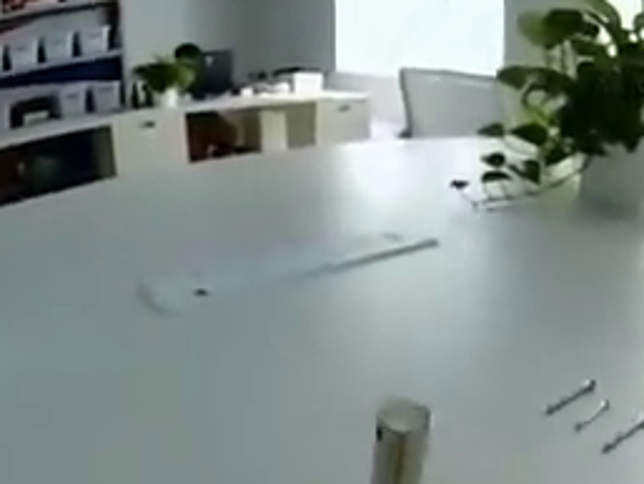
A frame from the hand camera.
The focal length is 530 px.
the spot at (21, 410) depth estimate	27.3 centimeters.
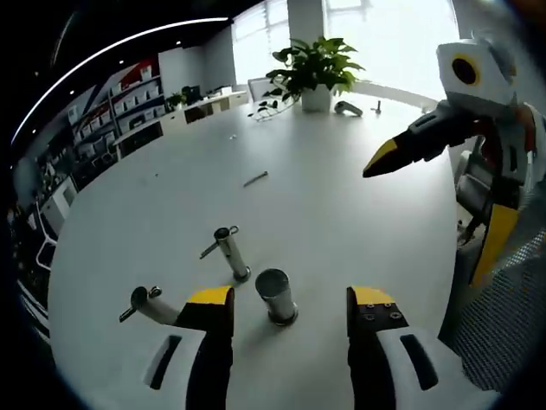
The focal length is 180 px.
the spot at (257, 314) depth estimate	14.1 centimeters.
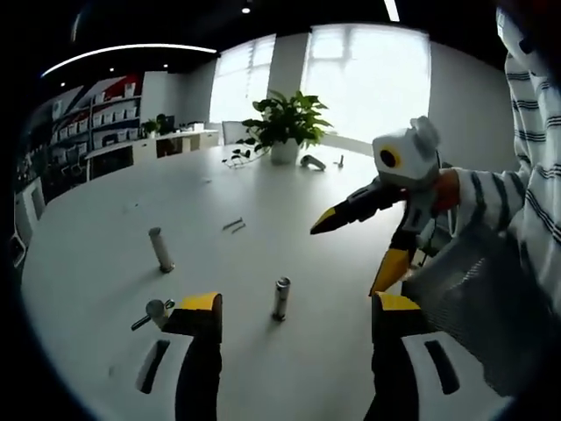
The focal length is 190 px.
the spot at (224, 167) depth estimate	71.6 centimeters.
